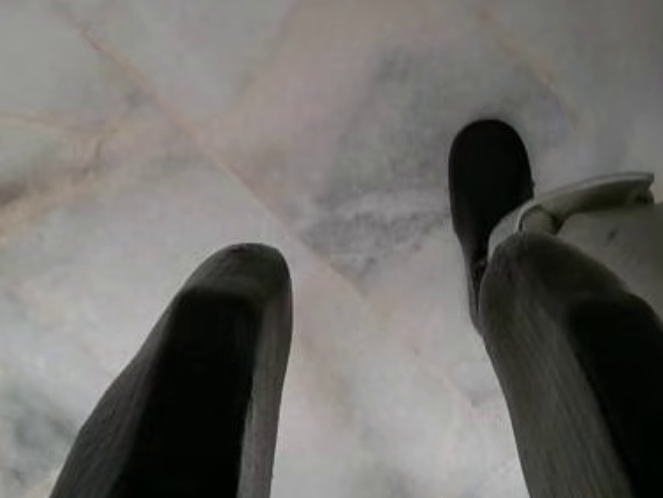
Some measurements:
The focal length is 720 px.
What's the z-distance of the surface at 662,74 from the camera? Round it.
The camera is 24 inches from the surface at 662,74.
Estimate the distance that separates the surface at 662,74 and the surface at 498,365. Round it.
It's about 23 inches.
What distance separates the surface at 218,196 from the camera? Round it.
It's about 26 inches away.
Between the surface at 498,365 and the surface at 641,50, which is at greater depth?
My answer is the surface at 641,50.
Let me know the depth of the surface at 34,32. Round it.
It's roughly 26 inches from the lens.
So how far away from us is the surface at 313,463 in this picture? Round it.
It's roughly 27 inches from the lens.
